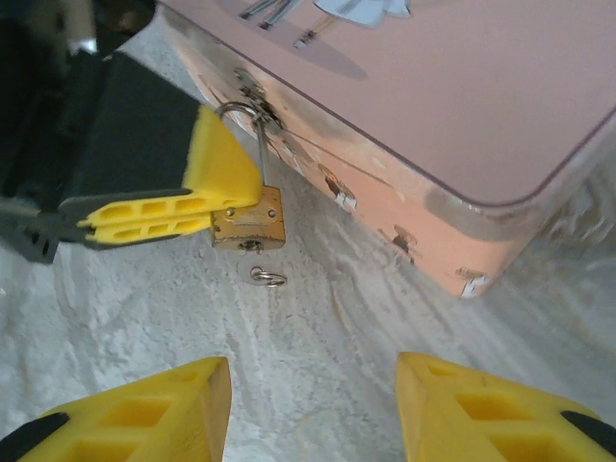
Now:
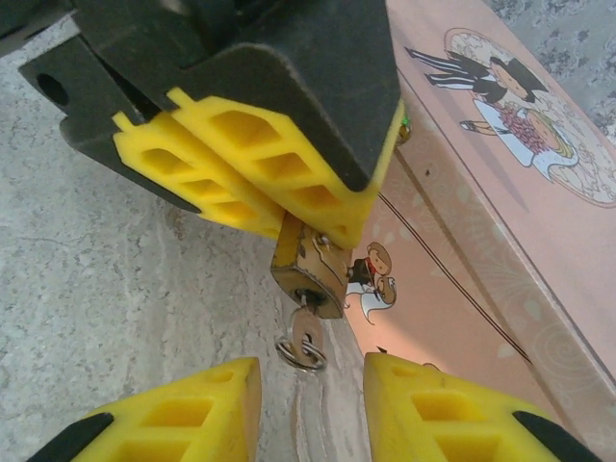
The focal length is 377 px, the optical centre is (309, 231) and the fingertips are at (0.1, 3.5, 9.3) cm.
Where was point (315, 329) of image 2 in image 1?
[261, 259]
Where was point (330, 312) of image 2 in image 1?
[272, 245]
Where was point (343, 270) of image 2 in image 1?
[264, 216]
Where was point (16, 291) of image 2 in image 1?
[158, 313]
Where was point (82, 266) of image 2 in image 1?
[179, 285]
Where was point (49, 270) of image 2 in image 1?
[166, 296]
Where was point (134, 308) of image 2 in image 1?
[213, 292]
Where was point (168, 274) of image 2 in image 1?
[223, 262]
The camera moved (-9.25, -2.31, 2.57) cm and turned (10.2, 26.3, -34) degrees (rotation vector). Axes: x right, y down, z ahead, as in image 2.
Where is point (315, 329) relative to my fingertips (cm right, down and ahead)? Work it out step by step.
Match in image 1: (261, 259)
Lens distortion: small
Without the rotation = (261, 259) rotated by (-10.2, -26.3, 34) degrees = (34, 240)
Parallax in x = 34 - 315 = -281 px
Pixels from centre = 34 - 309 = -275 px
Depth = (focal length * move right - pixels from centre * move ahead) / parallax = (377 * (-9.25) - (-275) * 2.57) / (-281) = (-3487.25 - (-706.75)) / (-281) = -2780.5 / (-281) = 9.9 cm
Right of the camera = (x - centre x) * depth / focal length = (315 - 309) * 9.9 / 377 = 0.2 cm
Down from the camera = (y - centre y) * depth / focal length = (329 - 231) * 9.9 / 377 = 2.6 cm
Offset = (right, down, depth) - fingertips = (0.2, 2.6, 9.9) - (0.1, 3.5, 9.3) = (0.1, -0.9, 0.6) cm
Is that point where the fingertips would close? maybe
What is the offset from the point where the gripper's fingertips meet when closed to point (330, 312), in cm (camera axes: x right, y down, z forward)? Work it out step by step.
Match in image 1: (272, 245)
Lens distortion: small
Without the rotation = (272, 245) rotated by (-10.2, -26.3, 34) degrees = (59, 233)
Parallax in x = 59 - 330 = -271 px
Pixels from centre = 59 - 309 = -250 px
Depth = (focal length * move right - pixels from centre * move ahead) / parallax = (377 * (-9.25) - (-250) * 2.57) / (-271) = (-3487.25 - (-642.5)) / (-271) = -2844.75 / (-271) = 10.5 cm
Right of the camera = (x - centre x) * depth / focal length = (330 - 309) * 10.5 / 377 = 0.6 cm
Down from the camera = (y - centre y) * depth / focal length = (312 - 231) * 10.5 / 377 = 2.3 cm
Offset = (right, down, depth) - fingertips = (0.6, 2.3, 10.5) - (0.1, 3.5, 9.3) = (0.5, -1.2, 1.2) cm
Is that point where the fingertips would close? no
